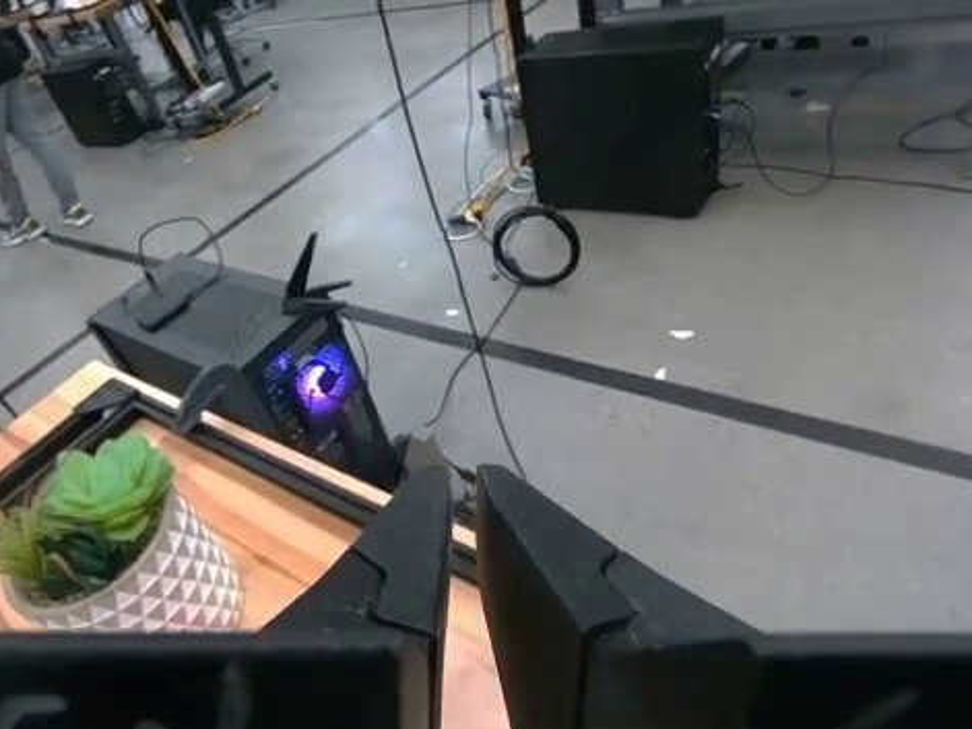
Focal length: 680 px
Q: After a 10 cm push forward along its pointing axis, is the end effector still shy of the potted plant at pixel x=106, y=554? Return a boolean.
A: True
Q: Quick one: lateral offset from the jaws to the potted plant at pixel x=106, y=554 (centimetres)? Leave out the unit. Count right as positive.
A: -20.7
